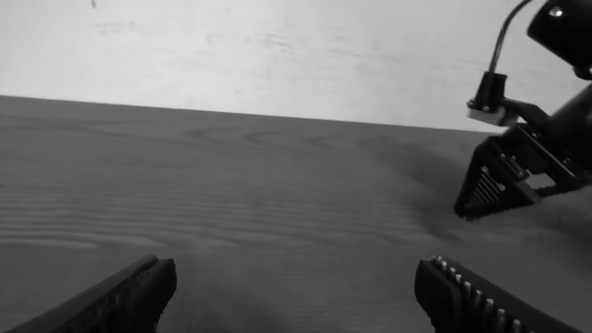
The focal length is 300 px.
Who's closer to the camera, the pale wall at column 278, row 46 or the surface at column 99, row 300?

surface at column 99, row 300

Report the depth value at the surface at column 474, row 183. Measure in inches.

11.4

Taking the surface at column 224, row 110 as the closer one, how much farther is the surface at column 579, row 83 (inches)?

3.6

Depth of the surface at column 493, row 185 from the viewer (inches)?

10.7

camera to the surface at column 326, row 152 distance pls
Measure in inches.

20.5

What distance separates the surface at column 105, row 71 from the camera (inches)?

20.7

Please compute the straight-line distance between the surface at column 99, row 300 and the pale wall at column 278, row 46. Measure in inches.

21.3

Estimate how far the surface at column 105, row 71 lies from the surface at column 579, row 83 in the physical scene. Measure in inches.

39.3

